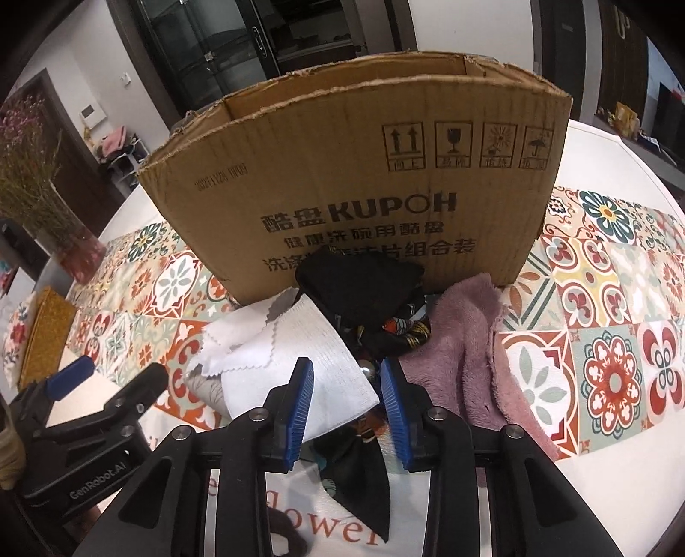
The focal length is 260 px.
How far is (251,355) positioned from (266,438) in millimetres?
92

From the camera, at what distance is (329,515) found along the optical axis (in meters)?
0.13

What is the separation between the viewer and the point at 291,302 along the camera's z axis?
0.18 m

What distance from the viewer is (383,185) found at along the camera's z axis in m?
0.11

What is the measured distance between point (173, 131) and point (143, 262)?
0.50m

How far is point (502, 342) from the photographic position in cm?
16.6

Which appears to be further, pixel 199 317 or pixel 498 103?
pixel 199 317

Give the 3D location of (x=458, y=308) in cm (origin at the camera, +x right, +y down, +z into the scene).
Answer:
(7.2, 0.9, 15.9)

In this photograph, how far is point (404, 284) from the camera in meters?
0.14

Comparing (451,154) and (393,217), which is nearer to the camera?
(451,154)

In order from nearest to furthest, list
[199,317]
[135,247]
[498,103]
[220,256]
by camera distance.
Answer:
[498,103], [220,256], [199,317], [135,247]

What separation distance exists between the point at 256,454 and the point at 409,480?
0.12m

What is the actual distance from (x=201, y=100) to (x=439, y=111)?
74.46 inches

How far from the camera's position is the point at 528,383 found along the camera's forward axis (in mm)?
144

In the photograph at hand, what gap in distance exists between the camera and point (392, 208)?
12.6 cm

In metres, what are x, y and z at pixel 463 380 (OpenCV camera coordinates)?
(0.069, 0.050, 0.138)

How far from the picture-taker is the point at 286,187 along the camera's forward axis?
0.384 feet
